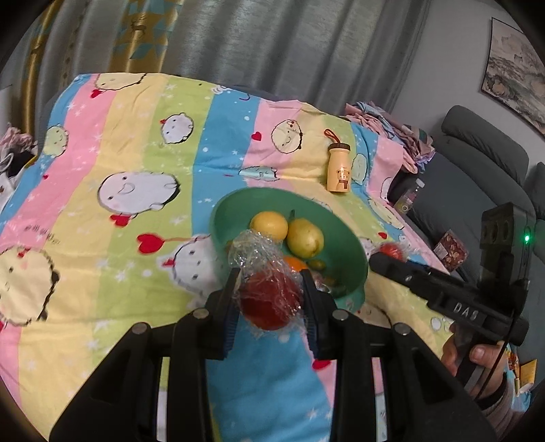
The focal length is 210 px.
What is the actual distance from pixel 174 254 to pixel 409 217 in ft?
2.79

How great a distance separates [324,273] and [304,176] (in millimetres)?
357

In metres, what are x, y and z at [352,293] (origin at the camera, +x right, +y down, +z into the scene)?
(0.083, 0.075, 0.200)

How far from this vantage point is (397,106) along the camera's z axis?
1127 millimetres

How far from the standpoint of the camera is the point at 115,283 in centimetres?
19.0

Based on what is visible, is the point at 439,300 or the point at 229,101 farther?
the point at 229,101

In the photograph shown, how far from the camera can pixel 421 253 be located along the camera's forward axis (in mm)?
512

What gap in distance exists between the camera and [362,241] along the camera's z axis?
1.375 ft

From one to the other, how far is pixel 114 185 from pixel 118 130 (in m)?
0.15

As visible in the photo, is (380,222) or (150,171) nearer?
(150,171)

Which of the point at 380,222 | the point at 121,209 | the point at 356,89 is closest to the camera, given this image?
the point at 121,209

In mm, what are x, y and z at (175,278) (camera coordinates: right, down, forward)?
(-121, 70, 231)

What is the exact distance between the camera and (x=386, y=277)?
152mm

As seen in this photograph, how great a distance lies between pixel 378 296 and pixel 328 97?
1.08 m

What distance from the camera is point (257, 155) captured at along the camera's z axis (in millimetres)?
506

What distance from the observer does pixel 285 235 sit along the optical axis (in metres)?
0.32

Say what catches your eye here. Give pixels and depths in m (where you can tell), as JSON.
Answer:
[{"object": "green bowl", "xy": [344, 238], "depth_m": 0.307}, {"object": "grey sofa", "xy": [477, 170]}, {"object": "yellow bear-print bottle", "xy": [338, 168], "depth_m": 0.542}, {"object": "yellow lemon", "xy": [269, 224], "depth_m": 0.308}, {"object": "yellow pear", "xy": [305, 238], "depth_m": 0.306}]

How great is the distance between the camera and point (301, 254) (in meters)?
0.31
